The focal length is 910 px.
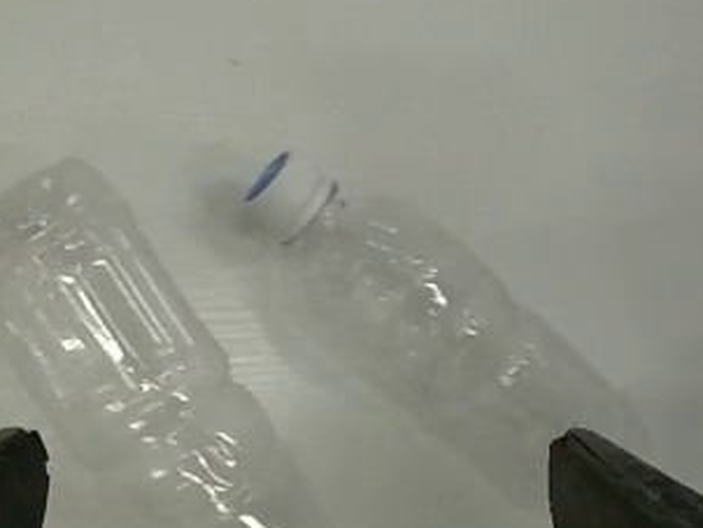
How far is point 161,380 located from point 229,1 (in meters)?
0.190

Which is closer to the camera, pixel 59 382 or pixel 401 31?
pixel 59 382

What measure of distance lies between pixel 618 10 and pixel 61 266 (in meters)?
0.407

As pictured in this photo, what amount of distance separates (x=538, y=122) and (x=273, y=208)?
21.0 cm

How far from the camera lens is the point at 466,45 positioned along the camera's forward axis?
491mm

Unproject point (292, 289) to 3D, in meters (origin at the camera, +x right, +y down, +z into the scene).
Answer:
(-0.025, 0.011, 0.384)

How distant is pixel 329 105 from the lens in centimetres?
43.4

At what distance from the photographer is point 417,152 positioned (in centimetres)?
45.7

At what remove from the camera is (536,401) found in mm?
402

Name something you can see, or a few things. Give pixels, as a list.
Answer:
- clear bottles (166,394)

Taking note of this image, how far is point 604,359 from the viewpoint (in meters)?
0.498

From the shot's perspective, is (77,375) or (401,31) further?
(401,31)

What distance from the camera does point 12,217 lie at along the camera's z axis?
0.994 feet

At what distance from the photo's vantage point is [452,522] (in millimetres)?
421

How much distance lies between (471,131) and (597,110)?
0.100 metres

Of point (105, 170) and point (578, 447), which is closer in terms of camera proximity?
point (578, 447)

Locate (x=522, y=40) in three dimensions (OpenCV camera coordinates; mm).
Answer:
(94, -122, 516)

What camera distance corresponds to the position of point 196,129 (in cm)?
39.3
